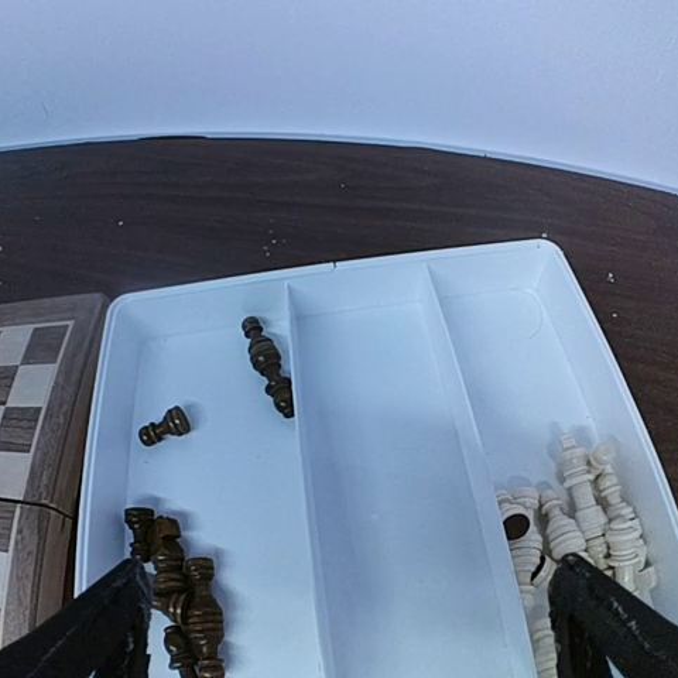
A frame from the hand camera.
I need the distance between the fingertips and the white tray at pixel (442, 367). (Unit: millimeters) Format: JSON Answer: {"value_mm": 180}
how far away is the small dark pawn at pixel (175, 424) from the camera in this shot
(Unit: millimeters) Format: JSON Answer: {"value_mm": 240}
Relative to the hand, does the small dark pawn at pixel (175, 424) fall on the left or right? Format: JSON Answer: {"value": "left"}
